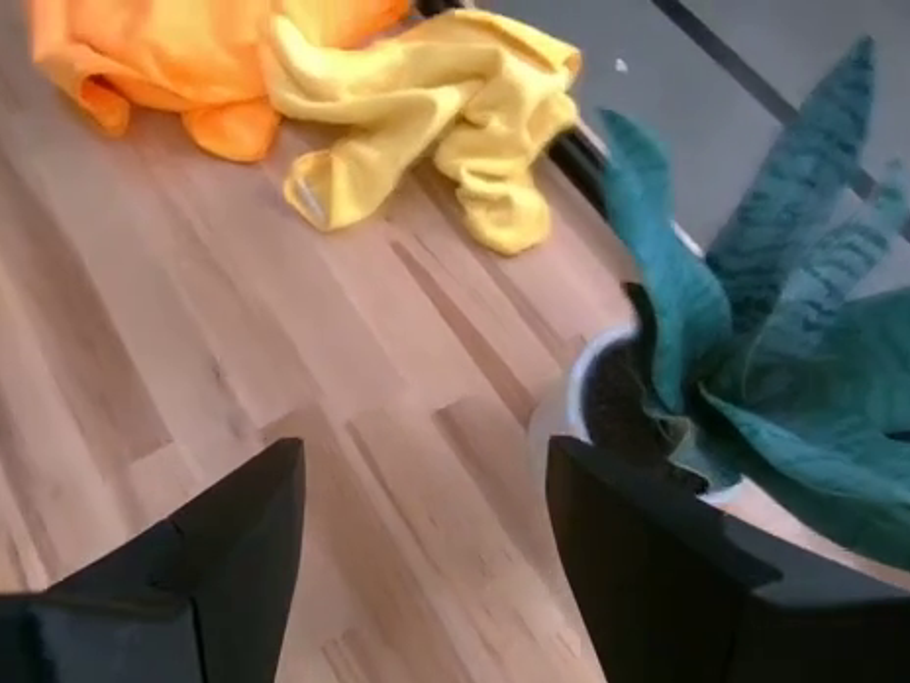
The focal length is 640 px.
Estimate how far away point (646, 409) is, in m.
0.25
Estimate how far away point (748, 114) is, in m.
1.69
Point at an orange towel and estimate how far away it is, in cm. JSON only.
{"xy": [161, 55], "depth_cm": 44.9}
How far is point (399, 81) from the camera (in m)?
0.44
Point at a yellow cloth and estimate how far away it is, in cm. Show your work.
Position in the image: (459, 85)
Edge pixels: (273, 102), (547, 140)
Size in pixels = √((547 − 273)² + (140 − 102)²) = 277 px
Physical size ≈ 19.4 cm
Distance from the camera = focal length × physical size ÷ size in pixels = 640 × 19.4 ÷ 277 = 44.8 cm
